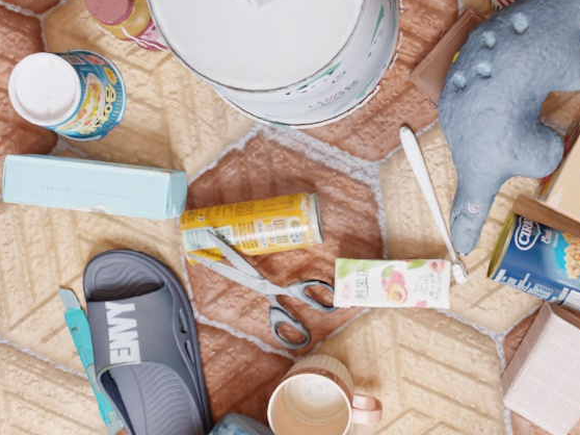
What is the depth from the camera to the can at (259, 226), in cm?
101.0
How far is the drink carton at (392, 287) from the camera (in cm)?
101.7
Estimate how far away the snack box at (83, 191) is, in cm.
99.9
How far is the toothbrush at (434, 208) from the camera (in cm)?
102.4
